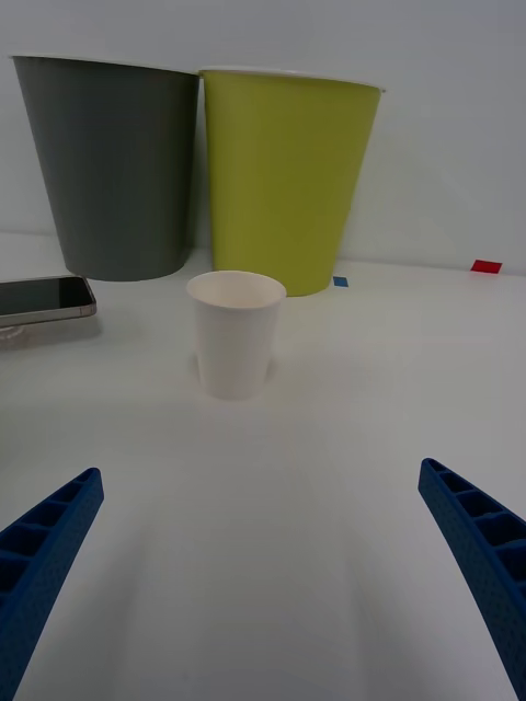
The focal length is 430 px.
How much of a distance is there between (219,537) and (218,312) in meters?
0.136

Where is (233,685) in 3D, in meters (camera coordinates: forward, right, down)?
(0.169, -0.011, 0.133)

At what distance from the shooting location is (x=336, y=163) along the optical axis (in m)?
0.449

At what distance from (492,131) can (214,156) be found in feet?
1.265

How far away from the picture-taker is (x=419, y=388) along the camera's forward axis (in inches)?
14.49

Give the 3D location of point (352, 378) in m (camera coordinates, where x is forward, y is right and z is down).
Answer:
(0.374, 0.079, 0.023)

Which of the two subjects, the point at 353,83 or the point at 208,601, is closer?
the point at 208,601

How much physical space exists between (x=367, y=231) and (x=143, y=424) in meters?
0.492

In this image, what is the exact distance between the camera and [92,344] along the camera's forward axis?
0.391 m

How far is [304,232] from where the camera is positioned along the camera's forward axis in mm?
484

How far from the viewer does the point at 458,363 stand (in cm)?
41.3

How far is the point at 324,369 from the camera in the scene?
0.383 meters

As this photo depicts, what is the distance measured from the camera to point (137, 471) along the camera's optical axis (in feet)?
0.860

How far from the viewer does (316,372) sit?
0.379 meters

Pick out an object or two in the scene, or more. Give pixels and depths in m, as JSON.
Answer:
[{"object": "white paper cup", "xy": [236, 331], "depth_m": 0.290}]

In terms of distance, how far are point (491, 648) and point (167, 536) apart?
0.159 m

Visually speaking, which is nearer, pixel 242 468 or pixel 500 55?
pixel 242 468

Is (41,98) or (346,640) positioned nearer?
(346,640)
